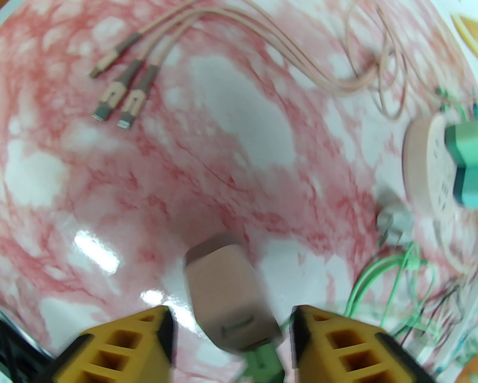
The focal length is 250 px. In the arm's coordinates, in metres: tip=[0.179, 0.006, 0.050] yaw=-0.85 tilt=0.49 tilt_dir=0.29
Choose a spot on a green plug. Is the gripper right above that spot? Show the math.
Green plug: pixel (263, 354)
Spot straight below the gripper: (219, 309)
Error right in the picture ≈ 0.009 m
Error up in the picture ≈ -0.007 m
Picture right, in the arm's axes = (cos(yaw), sin(yaw)) = (cos(-0.85), sin(-0.85)) = (0.660, -0.751)
Picture up, in the arm's axes = (-sin(yaw), cos(yaw)) = (0.751, 0.660)
Move = error right × picture right + error up × picture up = 0.009 × (0.660, -0.751) + (-0.007) × (0.751, 0.660) = (0.001, -0.011) m
Goal = tip + move = (0.179, 0.006) + (0.001, -0.011) = (0.180, -0.005) m
Length of the move = √(0.001² + (-0.011)²) = 0.011 m
Lined up (within 0.02 m)? 0.011 < 0.02, so yes
